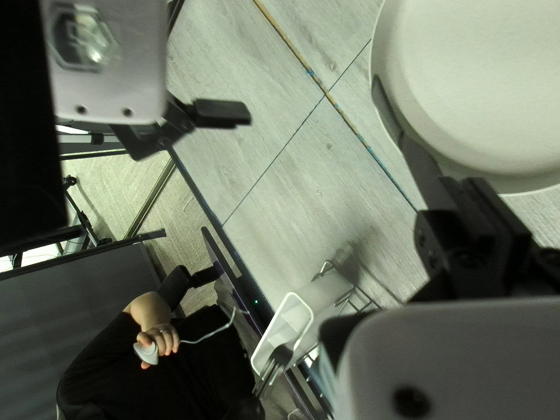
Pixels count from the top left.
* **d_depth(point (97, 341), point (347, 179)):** 55.2 centimeters
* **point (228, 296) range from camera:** 123.2 centimeters
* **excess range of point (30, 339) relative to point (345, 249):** 147.2 centimeters
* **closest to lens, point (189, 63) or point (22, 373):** point (189, 63)
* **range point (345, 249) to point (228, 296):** 75.1 centimeters
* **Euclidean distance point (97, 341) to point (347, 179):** 85.7 centimeters
